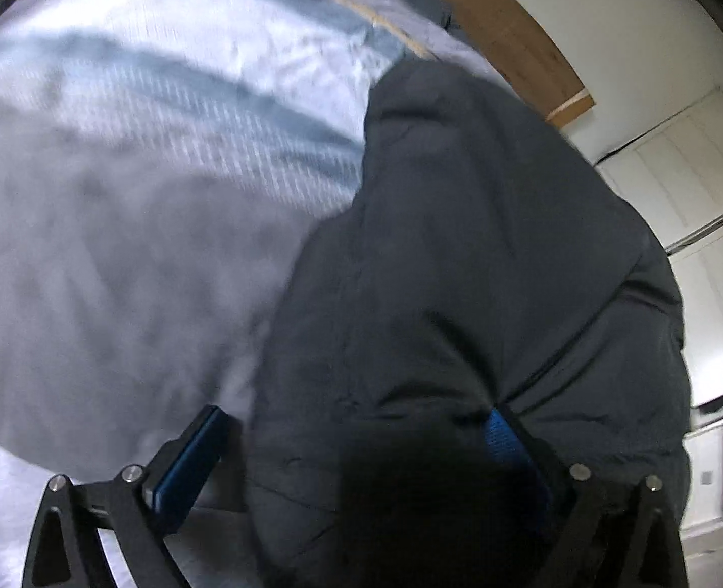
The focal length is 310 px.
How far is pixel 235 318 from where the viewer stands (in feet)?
0.391

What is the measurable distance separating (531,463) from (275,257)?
0.438ft

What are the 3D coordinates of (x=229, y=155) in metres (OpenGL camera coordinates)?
(-0.073, 0.079, -0.152)

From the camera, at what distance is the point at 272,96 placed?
19.8 cm

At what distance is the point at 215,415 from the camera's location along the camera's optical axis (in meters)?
0.092

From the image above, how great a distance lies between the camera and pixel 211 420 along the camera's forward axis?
0.089 m

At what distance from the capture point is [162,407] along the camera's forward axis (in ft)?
0.286

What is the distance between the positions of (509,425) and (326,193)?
159mm

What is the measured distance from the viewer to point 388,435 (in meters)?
0.090

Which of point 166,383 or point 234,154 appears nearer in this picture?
point 166,383

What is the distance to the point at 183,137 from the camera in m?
0.137

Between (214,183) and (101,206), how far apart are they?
0.060 meters

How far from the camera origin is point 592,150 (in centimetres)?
148.4

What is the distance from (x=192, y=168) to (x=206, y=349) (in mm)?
94

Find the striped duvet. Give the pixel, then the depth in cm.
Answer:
(122,194), 10.4 cm

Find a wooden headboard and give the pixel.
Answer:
[516, 53]

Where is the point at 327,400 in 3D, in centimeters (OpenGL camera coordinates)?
(-1.1, -3.6, -9.9)

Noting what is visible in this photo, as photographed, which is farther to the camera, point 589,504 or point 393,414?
point 393,414

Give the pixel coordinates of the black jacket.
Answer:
(460, 260)

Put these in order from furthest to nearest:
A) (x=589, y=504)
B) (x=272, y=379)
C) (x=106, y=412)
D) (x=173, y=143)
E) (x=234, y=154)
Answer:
(x=234, y=154), (x=173, y=143), (x=272, y=379), (x=106, y=412), (x=589, y=504)
